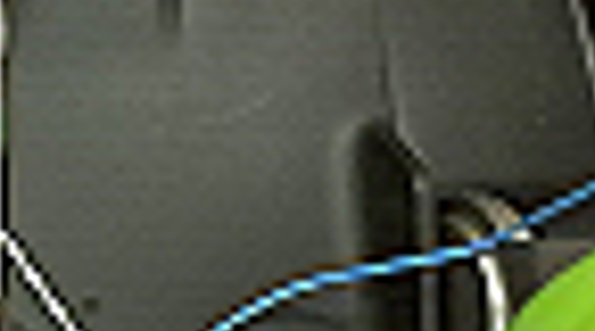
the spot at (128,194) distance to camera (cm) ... 41.0
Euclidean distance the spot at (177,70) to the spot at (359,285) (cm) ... 16.1
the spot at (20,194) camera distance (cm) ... 39.7
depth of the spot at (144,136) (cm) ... 42.1
